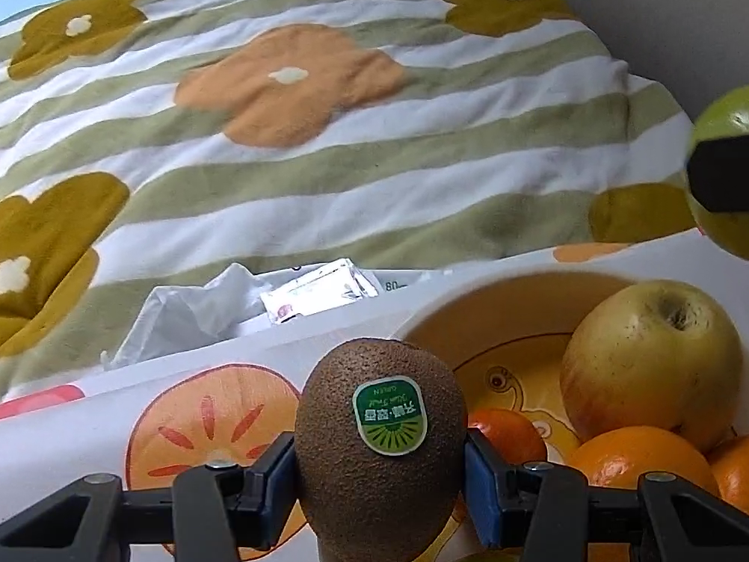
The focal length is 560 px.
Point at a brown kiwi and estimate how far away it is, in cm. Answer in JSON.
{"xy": [380, 461], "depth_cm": 12.4}
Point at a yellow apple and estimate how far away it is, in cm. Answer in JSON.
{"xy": [649, 364], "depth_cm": 16.9}
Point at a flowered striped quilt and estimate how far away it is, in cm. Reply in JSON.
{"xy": [257, 99], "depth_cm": 63.6}
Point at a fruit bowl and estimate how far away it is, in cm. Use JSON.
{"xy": [444, 315], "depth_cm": 21.4}
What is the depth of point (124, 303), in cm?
45.6
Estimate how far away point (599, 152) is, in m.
0.588
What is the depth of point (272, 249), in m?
0.507
